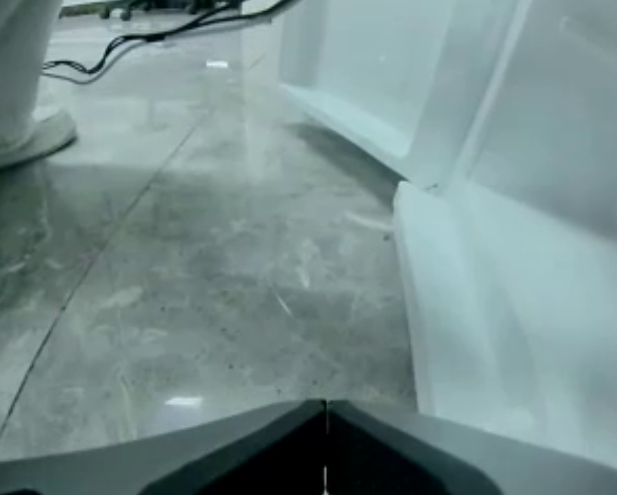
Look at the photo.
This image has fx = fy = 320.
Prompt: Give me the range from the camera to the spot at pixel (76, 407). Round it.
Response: about 7in

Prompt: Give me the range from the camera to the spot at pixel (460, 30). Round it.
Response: about 8in

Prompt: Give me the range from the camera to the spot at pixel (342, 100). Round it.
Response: about 15in

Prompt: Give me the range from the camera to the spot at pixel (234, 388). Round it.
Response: about 8in

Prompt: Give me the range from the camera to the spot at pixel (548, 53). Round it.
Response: about 7in

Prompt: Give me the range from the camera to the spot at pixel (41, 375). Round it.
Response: about 7in

